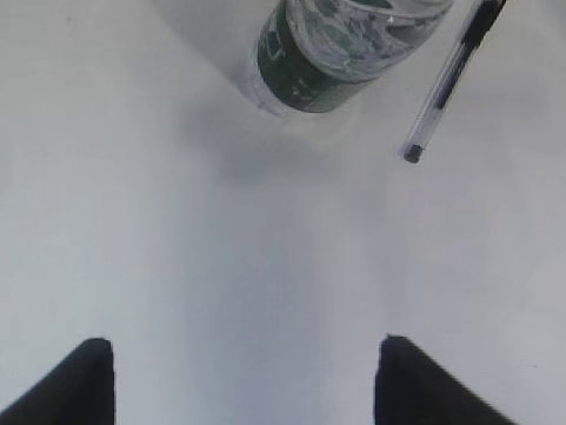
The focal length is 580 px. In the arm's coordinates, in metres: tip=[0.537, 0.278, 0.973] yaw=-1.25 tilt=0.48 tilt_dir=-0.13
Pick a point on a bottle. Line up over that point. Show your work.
Bottle: at (346, 21)
Spot straight below the gripper: (162, 305)
Gap right in the image: about 0.060 m
Gap up in the image: about 0.118 m
Image right, in the arm's axes = (cos(yaw), sin(yaw)) = (cos(-1.25), sin(-1.25)) = (0.315, -0.949)
Image up, in the arm's axes = (-sin(yaw), cos(yaw)) = (0.949, 0.315)
Move = gap right * image right + gap up * image up = 0.060 * (0.315, -0.949) + 0.118 * (0.949, 0.315) = (0.131, -0.020) m
New position = tip + move = (0.537, 0.278) + (0.131, -0.020) = (0.668, 0.258) m
Distance to move = sqrt(0.131^2 + (-0.020)^2) = 0.133 m
Lined up to begin with (within 0.02 m)? 0.133 >= 0.02, so no
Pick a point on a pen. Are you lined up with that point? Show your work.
Pen: at (490, 5)
Spot straight below the gripper: (162, 305)
Gap right in the image: about 0.200 m
Gap up in the image: about 0.183 m
Image right, in the arm's axes = (cos(yaw), sin(yaw)) = (cos(-1.25), sin(-1.25)) = (0.315, -0.949)
Image up, in the arm's axes = (-sin(yaw), cos(yaw)) = (0.949, 0.315)
Move = gap right * image right + gap up * image up = 0.200 * (0.315, -0.949) + 0.183 * (0.949, 0.315) = (0.237, -0.132) m
New position = tip + move = (0.537, 0.278) + (0.237, -0.132) = (0.774, 0.146) m
Distance to move = sqrt(0.237^2 + (-0.132)^2) = 0.271 m
Lined up (within 0.02 m)? 0.271 >= 0.02, so no
